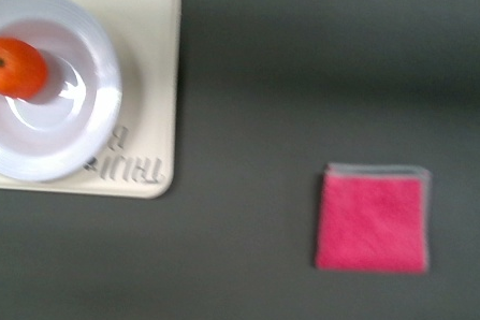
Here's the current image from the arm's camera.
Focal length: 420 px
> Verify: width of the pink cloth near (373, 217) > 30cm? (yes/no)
No
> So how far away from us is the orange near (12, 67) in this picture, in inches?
18.3in or so.
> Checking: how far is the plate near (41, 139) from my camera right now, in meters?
Roughly 0.528m from the viewpoint.
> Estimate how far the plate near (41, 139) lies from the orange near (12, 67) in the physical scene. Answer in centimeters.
Looks like 9.6cm.
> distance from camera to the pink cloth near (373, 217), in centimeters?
The depth is 46.6cm.
